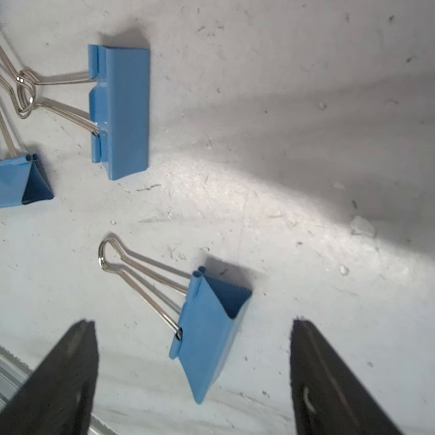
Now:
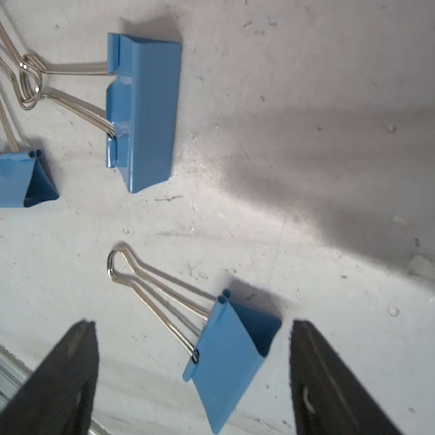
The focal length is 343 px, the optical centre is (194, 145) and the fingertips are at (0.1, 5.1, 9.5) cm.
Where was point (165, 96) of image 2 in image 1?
[137, 95]
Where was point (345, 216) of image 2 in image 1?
[294, 188]
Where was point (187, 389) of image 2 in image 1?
[174, 369]
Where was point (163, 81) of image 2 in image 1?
[134, 81]
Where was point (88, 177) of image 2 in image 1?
[78, 176]
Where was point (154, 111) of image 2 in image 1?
[129, 108]
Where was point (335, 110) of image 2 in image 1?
[277, 95]
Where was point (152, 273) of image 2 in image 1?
[138, 260]
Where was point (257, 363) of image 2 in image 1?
[227, 327]
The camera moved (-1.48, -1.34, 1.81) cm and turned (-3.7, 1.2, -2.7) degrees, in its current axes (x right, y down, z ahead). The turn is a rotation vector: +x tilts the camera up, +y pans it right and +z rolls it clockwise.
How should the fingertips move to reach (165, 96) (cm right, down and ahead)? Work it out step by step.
Same point in image 1: (137, 95)
Lens distortion: small
Without the rotation = (137, 95) rotated by (3.7, -1.2, 2.7) degrees = (132, 69)
Parallax in x = 132 - 165 = -33 px
Pixels from centre = 132 - 194 = -62 px
Depth = (focal length * move right - pixels from centre * move ahead) / parallax = (343 * (-1.48) - (-62) * 1.81) / (-33) = (-507.64 - (-112.22)) / (-33) = -395.42 / (-33) = 12.0 cm
Right of the camera = (x - centre x) * depth / focal length = (165 - 194) * 12.0 / 343 = -1.0 cm
Down from the camera = (y - centre y) * depth / focal length = (96 - 145) * 12.0 / 343 = -1.7 cm
Offset = (right, down, depth) - fingertips = (-1.0, -1.7, 12.0) - (0.1, 5.1, 9.5) = (-1.1, -6.8, 2.5) cm
Would the fingertips close on that exact spot? no
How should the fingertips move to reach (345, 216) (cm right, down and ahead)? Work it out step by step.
Same point in image 1: (294, 188)
Lens distortion: small
Without the rotation = (294, 188) rotated by (3.7, -1.2, 2.7) degrees = (284, 170)
Parallax in x = 284 - 345 = -61 px
Pixels from centre = 284 - 194 = 90 px
Depth = (focal length * move right - pixels from centre * move ahead) / parallax = (343 * (-1.48) - 90 * 1.81) / (-61) = (-507.64 - 162.9) / (-61) = -670.54 / (-61) = 11.0 cm
Right of the camera ~ 4.8 cm
Down from the camera ~ 2.1 cm
Offset = (right, down, depth) - fingertips = (4.8, 2.1, 11.0) - (0.1, 5.1, 9.5) = (4.7, -3.0, 1.5) cm
Would the fingertips close on that exact spot? no
